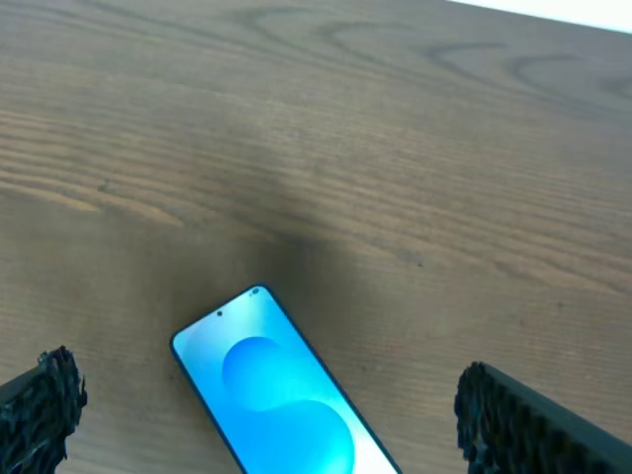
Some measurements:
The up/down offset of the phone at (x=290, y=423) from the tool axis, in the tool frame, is 5.4 inches down.
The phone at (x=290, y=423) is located 6.9 inches from the end effector's fingertips.
